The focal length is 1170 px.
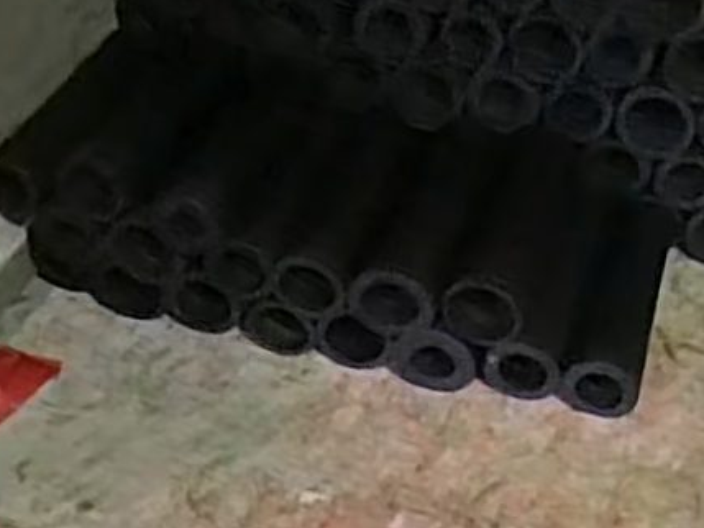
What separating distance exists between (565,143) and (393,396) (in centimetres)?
23.1

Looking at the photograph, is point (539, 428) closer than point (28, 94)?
Yes

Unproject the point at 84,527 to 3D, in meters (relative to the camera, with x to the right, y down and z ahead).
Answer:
(-0.160, 0.158, 0.725)

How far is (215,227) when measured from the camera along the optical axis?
772 mm

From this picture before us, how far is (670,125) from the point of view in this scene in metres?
0.80

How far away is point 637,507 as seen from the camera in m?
0.70

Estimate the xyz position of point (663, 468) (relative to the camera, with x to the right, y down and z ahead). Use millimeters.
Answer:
(194, 127, 719)

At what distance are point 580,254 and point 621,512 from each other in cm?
18.9

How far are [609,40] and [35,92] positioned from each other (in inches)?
16.29

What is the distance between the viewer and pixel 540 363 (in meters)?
0.75

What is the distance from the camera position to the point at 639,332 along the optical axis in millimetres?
779

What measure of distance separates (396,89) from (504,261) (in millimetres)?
180

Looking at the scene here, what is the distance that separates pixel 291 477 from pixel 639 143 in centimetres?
33.5

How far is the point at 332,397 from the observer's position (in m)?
0.79

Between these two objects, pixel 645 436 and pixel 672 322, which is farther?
pixel 672 322

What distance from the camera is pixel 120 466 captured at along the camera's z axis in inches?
30.03

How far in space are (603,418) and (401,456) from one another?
0.13 m

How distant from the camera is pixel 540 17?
2.611 feet

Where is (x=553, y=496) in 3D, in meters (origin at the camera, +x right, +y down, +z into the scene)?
(0.123, 0.141, 0.710)

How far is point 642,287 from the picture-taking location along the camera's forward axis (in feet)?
2.64
